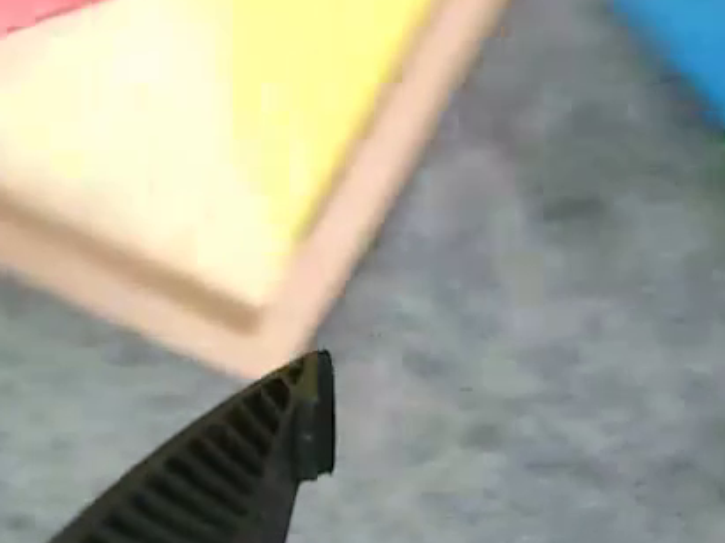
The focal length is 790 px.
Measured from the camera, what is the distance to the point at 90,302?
17.0 centimetres

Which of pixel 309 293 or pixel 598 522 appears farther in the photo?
pixel 598 522

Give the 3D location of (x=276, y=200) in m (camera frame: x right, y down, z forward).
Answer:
(-0.017, -0.014, 0.160)

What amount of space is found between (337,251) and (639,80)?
2.66 inches

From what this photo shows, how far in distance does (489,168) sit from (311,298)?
47 mm

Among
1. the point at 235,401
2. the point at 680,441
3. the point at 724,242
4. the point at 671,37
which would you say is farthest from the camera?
the point at 680,441

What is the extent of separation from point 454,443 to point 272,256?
62mm

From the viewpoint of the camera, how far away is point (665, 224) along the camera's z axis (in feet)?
0.52

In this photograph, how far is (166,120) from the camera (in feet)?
0.51

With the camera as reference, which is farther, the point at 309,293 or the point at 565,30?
the point at 309,293

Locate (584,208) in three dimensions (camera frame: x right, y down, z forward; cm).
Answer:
(4.5, -1.3, 15.8)

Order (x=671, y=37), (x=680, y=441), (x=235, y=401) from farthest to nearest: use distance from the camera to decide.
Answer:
(x=680, y=441), (x=671, y=37), (x=235, y=401)

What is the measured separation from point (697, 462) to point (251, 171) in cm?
12.2

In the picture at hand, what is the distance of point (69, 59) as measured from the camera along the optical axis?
150 millimetres

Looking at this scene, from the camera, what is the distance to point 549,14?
143mm

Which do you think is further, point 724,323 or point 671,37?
point 724,323

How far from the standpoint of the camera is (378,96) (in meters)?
0.15

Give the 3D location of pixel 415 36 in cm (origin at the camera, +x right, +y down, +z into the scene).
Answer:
(1.0, -4.3, 14.5)

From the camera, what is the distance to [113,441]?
0.19 m

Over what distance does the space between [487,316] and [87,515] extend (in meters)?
0.10

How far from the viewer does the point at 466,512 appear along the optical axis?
0.19 meters

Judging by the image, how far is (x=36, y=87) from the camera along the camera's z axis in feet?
0.50
